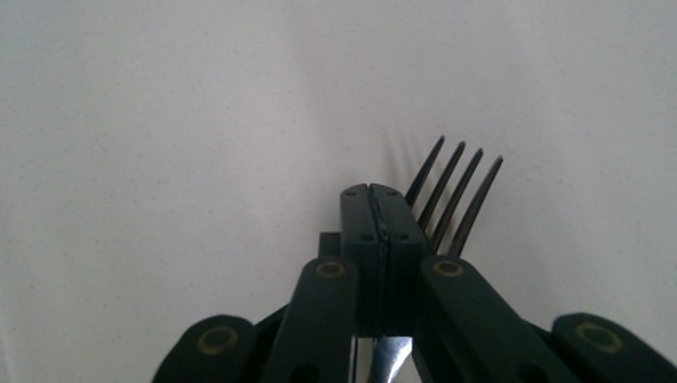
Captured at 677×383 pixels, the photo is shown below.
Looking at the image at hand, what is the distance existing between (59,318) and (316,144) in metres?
0.10

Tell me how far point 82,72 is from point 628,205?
0.608 ft

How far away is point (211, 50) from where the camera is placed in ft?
0.39

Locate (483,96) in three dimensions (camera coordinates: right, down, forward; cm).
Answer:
(4.8, -3.2, 11.3)

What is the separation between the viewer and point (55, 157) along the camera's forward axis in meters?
0.12

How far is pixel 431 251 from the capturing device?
8.1 cm

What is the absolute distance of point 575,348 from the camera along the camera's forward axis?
5.4 cm

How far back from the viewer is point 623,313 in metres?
0.11

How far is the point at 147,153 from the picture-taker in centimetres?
11.5

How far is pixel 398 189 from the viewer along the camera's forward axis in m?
0.10

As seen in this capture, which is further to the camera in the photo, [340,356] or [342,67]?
[342,67]

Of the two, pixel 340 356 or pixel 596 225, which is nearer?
pixel 340 356

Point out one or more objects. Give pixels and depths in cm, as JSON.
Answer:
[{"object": "metal fork", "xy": [452, 195], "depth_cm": 11.1}]

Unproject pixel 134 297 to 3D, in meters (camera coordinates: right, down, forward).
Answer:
(-0.065, 0.034, 0.111)

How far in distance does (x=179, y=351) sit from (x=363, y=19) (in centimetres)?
11.0

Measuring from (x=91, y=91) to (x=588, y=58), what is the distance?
16.7 centimetres

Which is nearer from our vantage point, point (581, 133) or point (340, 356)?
point (340, 356)

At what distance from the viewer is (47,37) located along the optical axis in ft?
0.39
